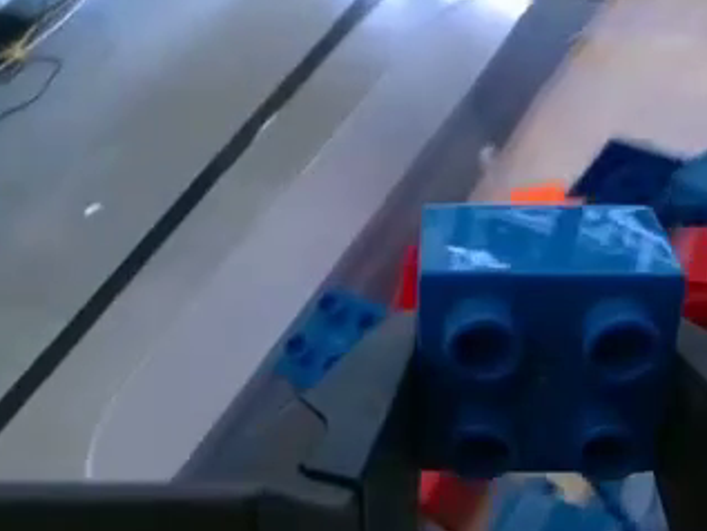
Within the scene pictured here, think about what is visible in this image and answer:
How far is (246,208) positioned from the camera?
1.72 metres

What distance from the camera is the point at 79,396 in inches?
61.90

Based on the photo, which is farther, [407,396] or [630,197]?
[630,197]

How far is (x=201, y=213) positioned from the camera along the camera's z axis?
177.2cm

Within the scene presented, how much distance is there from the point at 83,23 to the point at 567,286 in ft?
9.40

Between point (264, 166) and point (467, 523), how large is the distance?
1.65 meters

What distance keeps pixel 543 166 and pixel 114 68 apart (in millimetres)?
2303

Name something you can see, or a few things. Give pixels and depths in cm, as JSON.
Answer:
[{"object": "blue block", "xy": [549, 320], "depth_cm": 8.4}]

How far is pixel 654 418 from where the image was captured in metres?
0.09

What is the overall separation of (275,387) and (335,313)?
1.31 inches

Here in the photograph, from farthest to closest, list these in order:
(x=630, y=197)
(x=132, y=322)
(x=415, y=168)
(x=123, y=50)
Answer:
(x=123, y=50) > (x=132, y=322) > (x=415, y=168) > (x=630, y=197)

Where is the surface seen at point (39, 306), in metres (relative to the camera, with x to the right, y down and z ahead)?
(-0.725, 0.093, 1.796)

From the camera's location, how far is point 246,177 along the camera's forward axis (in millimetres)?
1784

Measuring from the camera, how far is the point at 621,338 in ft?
0.28

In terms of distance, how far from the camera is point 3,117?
8.025 feet

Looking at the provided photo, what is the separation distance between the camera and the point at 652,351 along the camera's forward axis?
83mm

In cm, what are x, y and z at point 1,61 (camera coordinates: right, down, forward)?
(-124.2, -73.1, 270.1)

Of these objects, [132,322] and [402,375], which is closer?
[402,375]
